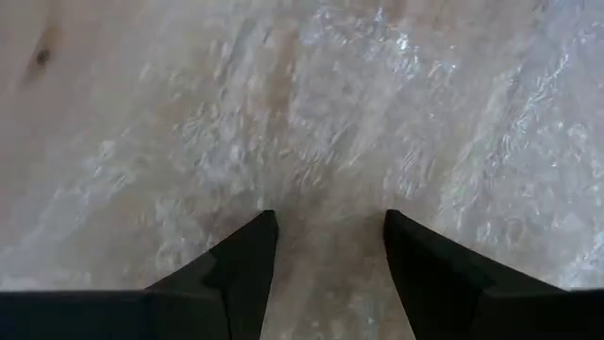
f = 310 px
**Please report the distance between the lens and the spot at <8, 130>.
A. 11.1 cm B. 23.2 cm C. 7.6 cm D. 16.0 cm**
A.

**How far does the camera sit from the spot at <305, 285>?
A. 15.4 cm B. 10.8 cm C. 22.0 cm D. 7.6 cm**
B.

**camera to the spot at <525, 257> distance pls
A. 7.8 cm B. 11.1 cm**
B.

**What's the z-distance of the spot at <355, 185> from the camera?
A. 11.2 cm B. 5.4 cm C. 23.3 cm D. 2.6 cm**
A.

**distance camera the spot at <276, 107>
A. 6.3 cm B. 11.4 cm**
B.

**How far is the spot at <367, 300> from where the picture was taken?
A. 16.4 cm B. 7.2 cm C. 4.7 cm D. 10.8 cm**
D.

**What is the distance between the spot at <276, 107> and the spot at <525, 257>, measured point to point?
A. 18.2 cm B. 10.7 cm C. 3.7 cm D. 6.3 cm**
B.

